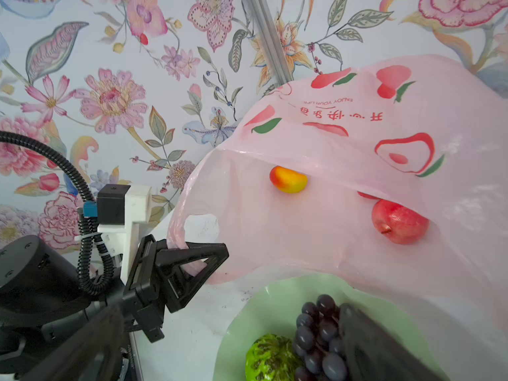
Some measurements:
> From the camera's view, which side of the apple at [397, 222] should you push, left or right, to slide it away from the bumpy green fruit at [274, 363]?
Left
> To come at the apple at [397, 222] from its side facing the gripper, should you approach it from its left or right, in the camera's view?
Left
